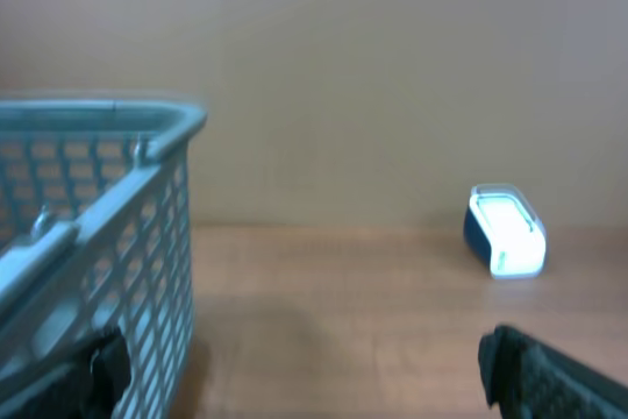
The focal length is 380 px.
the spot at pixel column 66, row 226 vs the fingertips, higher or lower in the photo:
higher
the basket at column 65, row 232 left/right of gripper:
left
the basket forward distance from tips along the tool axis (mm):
55
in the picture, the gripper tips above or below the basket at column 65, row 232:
below
